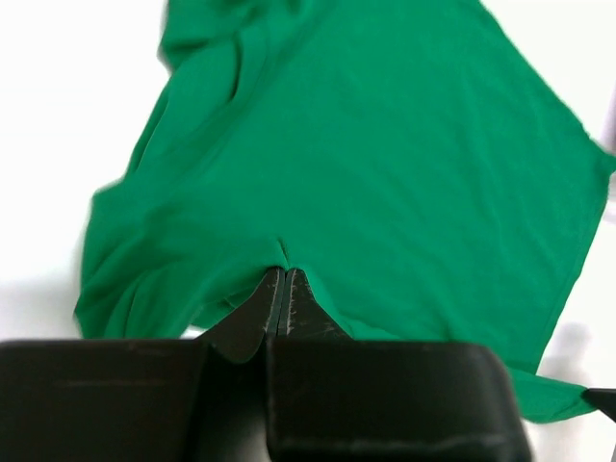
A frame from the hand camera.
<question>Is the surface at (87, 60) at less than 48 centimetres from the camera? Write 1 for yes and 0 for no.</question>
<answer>1</answer>
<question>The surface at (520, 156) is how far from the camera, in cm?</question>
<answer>The camera is 40.9 centimetres from the surface at (520, 156).</answer>
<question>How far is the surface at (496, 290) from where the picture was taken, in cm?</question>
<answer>42.7 centimetres from the camera.</answer>
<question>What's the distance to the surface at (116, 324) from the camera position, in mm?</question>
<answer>228 millimetres.</answer>
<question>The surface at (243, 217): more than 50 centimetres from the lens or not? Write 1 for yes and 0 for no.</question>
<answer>0</answer>
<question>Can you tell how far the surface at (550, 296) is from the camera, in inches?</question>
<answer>Somewhere near 19.0 inches.</answer>
